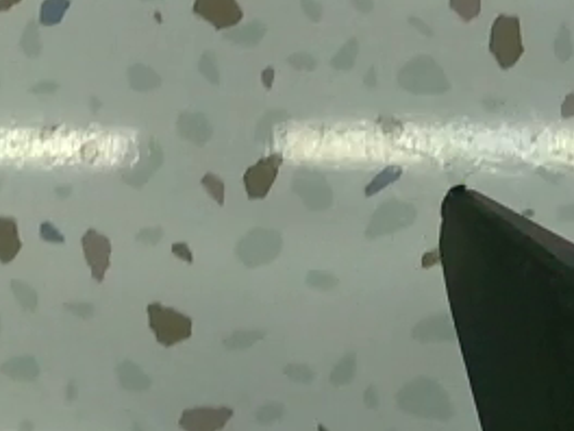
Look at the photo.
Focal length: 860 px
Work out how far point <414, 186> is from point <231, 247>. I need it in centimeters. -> The distance is about 7.4 centimetres.
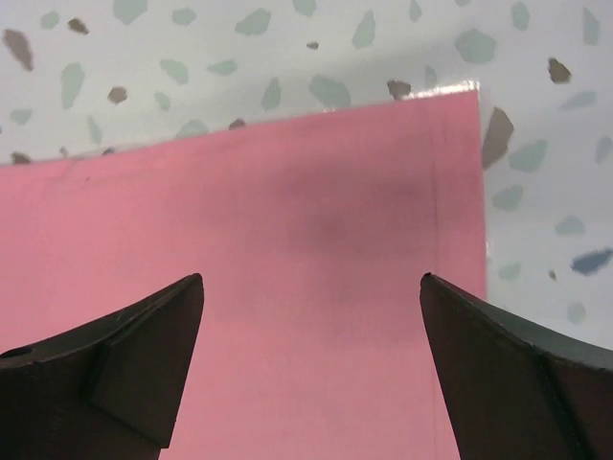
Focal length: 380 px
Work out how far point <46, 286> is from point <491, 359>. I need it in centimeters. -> The distance is about 25.3 centimetres.
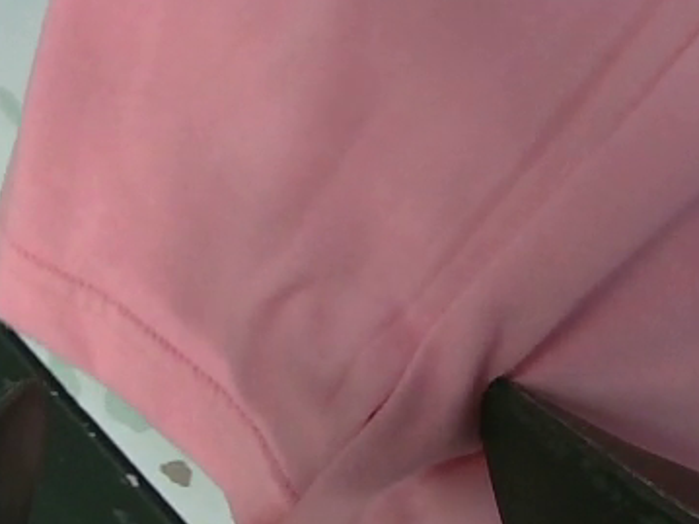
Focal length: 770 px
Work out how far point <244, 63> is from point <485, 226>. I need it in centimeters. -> The distance is about 5.6 centimetres.
